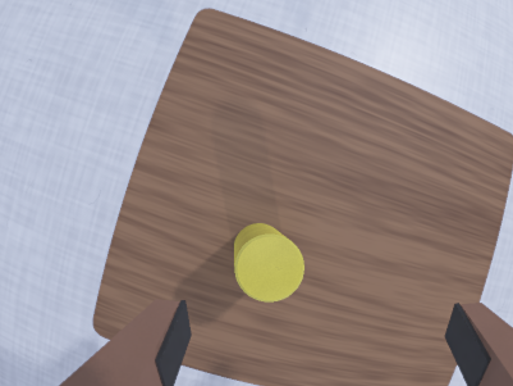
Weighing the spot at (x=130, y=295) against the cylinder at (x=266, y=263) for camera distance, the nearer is the cylinder at (x=266, y=263).
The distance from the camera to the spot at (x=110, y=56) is 9.5 inches.
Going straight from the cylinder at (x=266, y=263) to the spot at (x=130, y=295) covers 4.7 inches.
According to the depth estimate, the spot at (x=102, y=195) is 9.5 inches from the camera.
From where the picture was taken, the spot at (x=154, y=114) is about 9.5 inches away.
